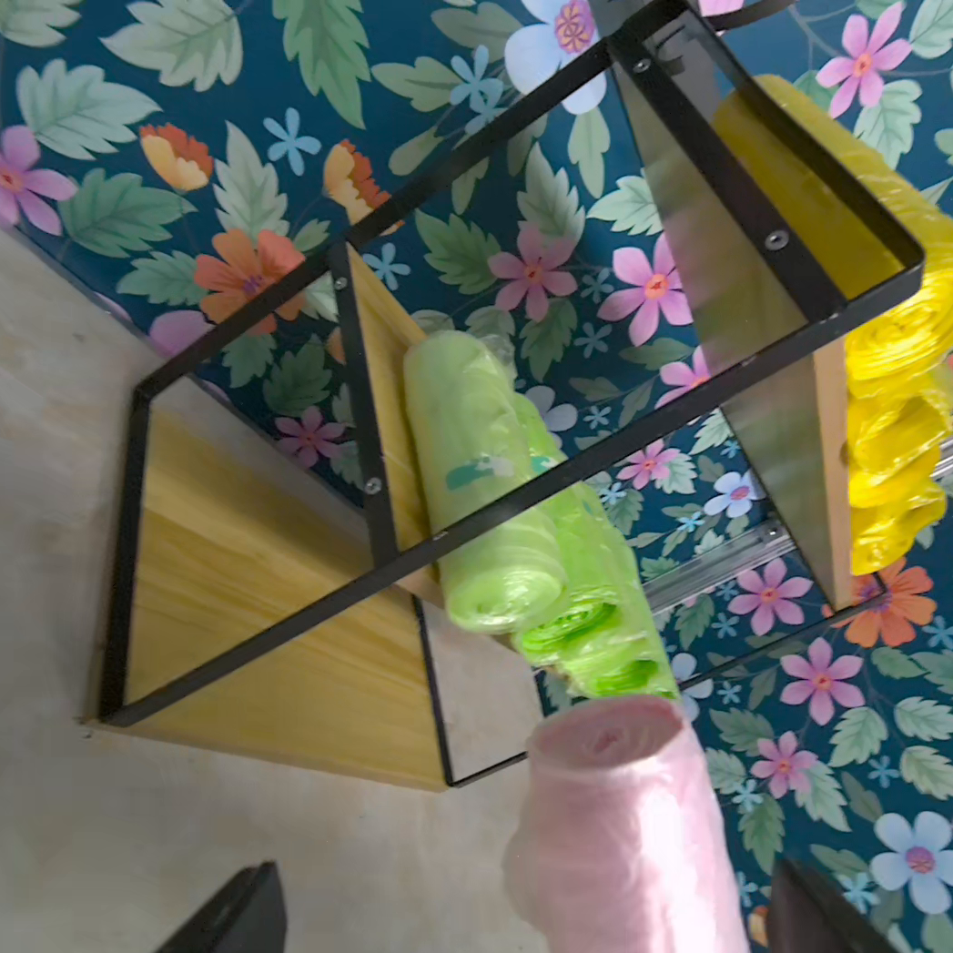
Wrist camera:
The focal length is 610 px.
Suppose you list the objects from nearest to farthest relative to the camera. Is the light green roll at column 503, row 578 listed later than the pink roll at column 618, row 866? yes
If the photo is trimmed a little at a time from the bottom, which of the pink roll at column 618, row 866 or the light green roll at column 503, row 578 gets cut off first? the pink roll
